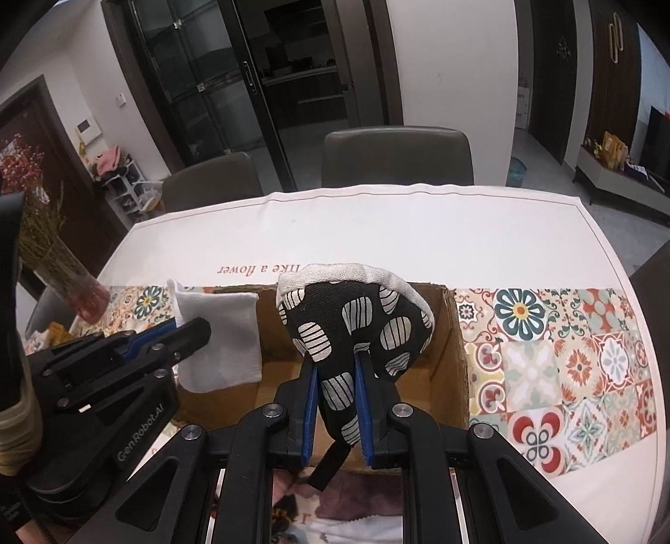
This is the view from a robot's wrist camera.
> Pixel (393,250) is how far from the camera?
[a] 46cm [b] 12cm [c] 24cm
a
> What depth does the camera see pixel (529,261) at?
[a] 39cm [b] 112cm [c] 23cm [d] 66cm
a
> Distance of pixel (529,261) relative to pixel (469,229)?
[a] 25cm [b] 47cm [c] 13cm
c
> Depth of pixel (469,229) from the viewer?
[a] 30cm [b] 46cm [c] 20cm
b
> Is pixel (478,107) nearer than 200cm to the camera or not?
[a] Yes [b] No
a
> how far apart pixel (393,250) and pixel (311,80)
[a] 318cm [b] 211cm
a
> Is pixel (505,112) or pixel (311,80) the nearer one?
[a] pixel (311,80) [b] pixel (505,112)
b
> What is the depth value of pixel (246,116)?
[a] 140cm [b] 250cm [c] 446cm
a
